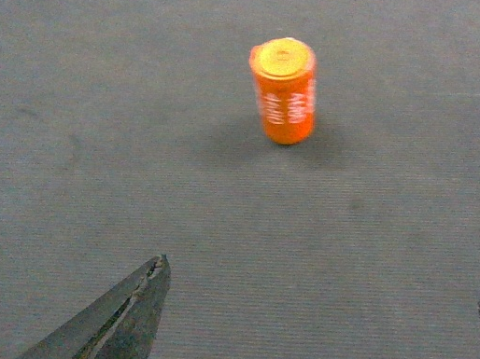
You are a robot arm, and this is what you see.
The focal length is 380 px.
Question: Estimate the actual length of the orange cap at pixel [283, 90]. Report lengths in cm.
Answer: 8.4

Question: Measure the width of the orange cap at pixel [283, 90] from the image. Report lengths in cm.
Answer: 4.3

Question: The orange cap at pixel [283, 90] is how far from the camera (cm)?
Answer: 25.5

